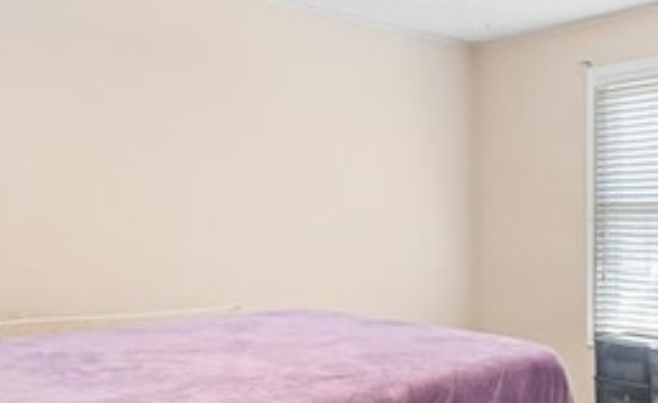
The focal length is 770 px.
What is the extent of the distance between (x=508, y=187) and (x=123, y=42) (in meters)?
2.63

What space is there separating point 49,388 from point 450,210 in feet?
11.4

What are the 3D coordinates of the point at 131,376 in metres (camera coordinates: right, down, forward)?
(-0.58, 0.52, 2.32)

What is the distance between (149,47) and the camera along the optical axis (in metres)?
3.90

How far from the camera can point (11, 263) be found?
3.46 meters

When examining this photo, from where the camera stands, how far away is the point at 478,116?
5.35 metres

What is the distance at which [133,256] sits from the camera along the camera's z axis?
3797 millimetres

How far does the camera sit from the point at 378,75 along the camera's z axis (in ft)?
16.0

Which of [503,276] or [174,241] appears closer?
[174,241]

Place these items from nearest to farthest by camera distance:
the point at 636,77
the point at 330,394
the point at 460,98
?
1. the point at 330,394
2. the point at 636,77
3. the point at 460,98

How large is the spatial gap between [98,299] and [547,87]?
2.98m

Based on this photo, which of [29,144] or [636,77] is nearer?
[29,144]

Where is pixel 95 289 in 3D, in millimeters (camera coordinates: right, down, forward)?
(-1073, 417, 3672)

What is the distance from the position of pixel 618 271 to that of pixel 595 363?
581 mm

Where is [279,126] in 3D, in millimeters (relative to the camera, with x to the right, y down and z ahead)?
(-263, -408, 4368)

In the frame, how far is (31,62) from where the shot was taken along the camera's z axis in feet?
11.7

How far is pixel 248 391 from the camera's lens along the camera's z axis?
207 centimetres

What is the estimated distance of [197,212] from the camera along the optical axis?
4028 mm

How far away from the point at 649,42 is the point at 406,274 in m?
2.00

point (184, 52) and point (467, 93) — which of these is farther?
point (467, 93)

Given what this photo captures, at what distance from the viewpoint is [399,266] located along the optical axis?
492 cm

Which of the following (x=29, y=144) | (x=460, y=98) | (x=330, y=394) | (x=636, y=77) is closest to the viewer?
(x=330, y=394)

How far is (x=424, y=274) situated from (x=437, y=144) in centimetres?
87
